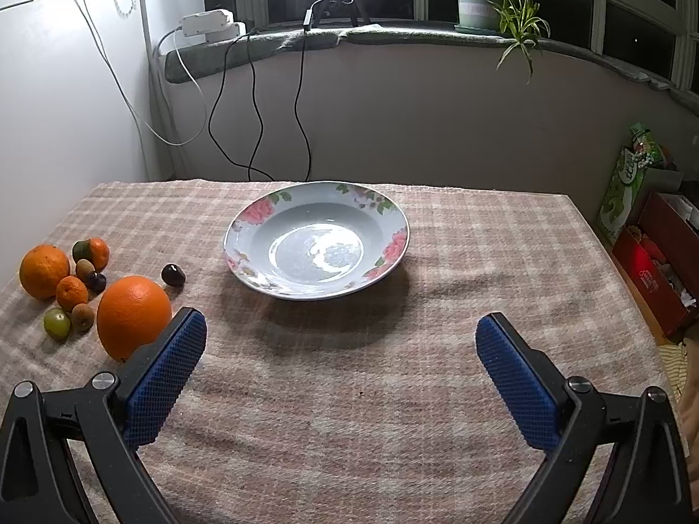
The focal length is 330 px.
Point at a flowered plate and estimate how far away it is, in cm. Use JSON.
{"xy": [317, 240], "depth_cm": 34.2}
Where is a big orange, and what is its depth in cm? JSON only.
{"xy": [134, 316], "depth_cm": 20.3}
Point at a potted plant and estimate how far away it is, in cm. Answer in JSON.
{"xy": [483, 5], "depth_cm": 53.1}
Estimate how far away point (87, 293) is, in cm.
27.1
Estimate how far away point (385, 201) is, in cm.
34.7
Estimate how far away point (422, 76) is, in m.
0.603
